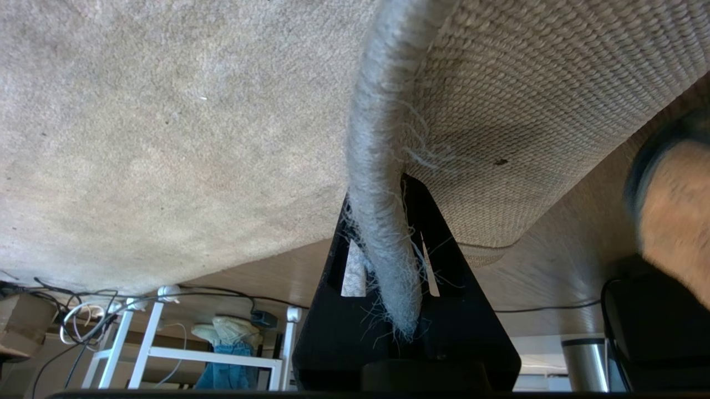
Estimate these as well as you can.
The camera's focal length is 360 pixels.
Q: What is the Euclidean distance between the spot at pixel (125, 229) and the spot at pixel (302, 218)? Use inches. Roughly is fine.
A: 13 inches
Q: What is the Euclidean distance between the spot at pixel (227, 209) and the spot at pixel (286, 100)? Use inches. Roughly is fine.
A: 10 inches
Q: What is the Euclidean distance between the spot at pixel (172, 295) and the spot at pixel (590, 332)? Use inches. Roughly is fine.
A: 50 inches
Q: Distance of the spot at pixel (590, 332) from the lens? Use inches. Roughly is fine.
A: 44 inches
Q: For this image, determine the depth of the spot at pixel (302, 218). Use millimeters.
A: 506 millimeters
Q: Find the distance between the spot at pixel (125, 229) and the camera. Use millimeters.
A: 590 millimeters
